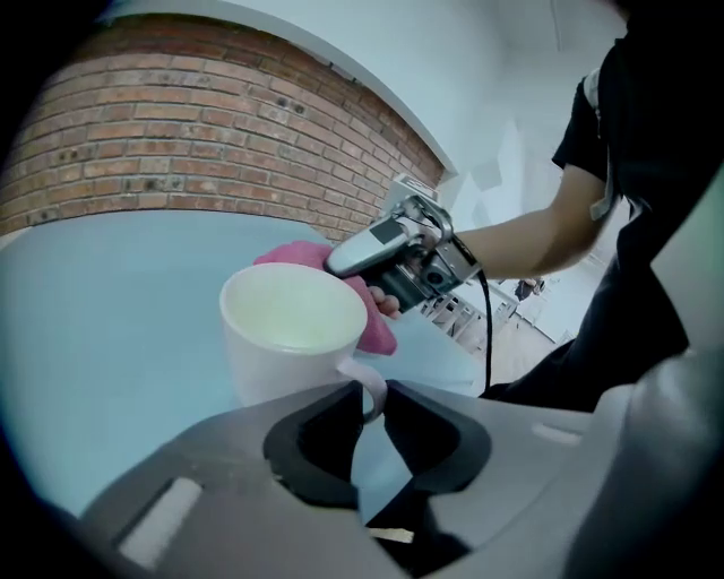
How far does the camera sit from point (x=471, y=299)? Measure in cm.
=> 70.1 cm
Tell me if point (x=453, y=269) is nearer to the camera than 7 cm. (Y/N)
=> N
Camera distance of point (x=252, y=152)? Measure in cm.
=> 42.1 cm
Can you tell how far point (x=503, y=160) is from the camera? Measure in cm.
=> 82.5 cm
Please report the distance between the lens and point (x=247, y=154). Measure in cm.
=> 41.4 cm
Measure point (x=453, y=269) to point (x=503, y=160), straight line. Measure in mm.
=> 1427 mm
